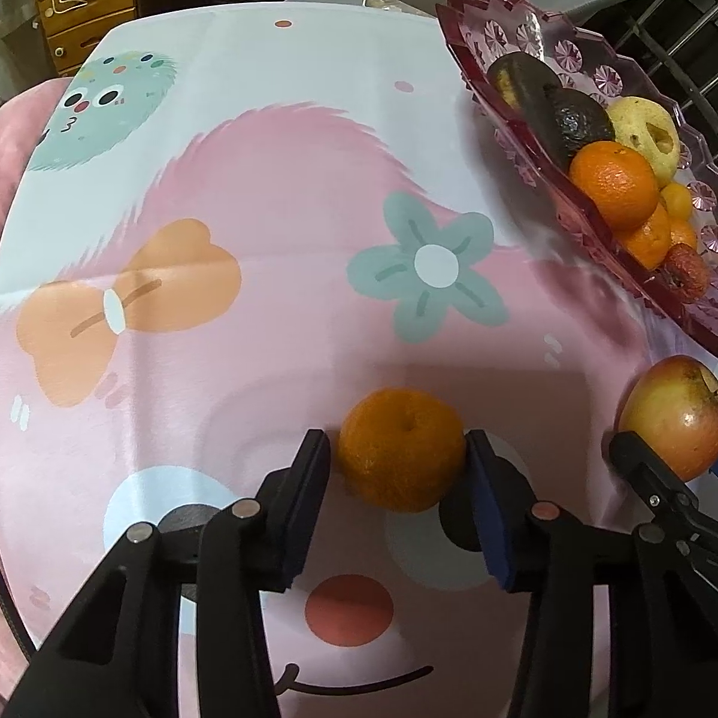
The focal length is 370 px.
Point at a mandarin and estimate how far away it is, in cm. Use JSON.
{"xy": [402, 450], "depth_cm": 10.1}
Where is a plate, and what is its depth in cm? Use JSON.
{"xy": [512, 120], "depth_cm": 9.6}
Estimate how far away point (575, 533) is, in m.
0.066
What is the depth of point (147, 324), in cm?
11.8
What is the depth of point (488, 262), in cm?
16.5
